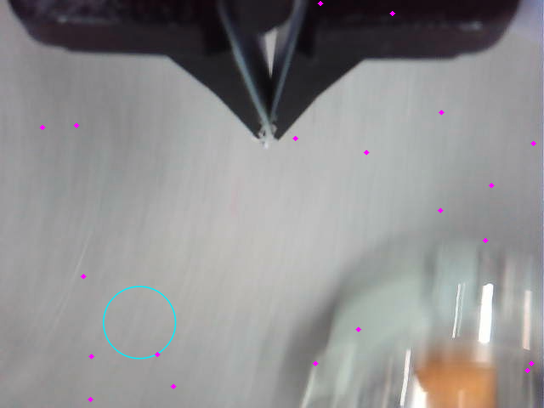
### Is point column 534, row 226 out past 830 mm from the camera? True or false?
false

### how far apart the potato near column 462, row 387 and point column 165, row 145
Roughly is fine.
401 mm

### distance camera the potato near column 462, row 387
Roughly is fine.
388 mm

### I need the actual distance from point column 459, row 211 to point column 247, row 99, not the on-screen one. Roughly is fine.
404 mm

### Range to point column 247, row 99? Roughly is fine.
98 mm

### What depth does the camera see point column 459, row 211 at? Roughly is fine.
433 mm

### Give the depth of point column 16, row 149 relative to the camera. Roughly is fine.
447 mm

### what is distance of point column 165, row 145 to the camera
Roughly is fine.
430 mm

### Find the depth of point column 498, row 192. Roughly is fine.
420 mm

